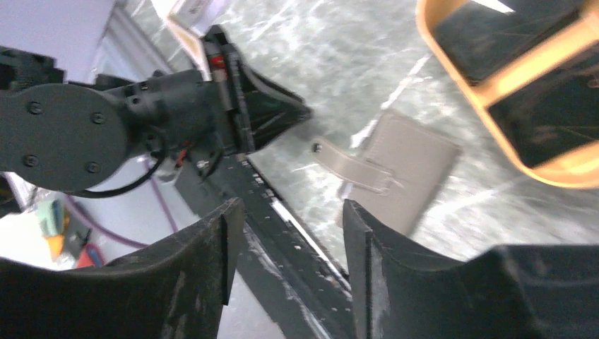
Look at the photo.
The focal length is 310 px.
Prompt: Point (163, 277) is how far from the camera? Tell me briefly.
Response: Point (163, 277) is at a depth of 2.7 inches.

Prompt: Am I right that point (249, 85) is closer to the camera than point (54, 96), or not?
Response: no

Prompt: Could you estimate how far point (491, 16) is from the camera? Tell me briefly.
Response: The depth of point (491, 16) is 9.3 inches.

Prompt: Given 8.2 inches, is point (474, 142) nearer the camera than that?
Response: no

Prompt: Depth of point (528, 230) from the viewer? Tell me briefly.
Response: Point (528, 230) is at a depth of 9.6 inches.

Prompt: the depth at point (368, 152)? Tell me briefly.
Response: The z-distance from the camera to point (368, 152) is 12.1 inches.

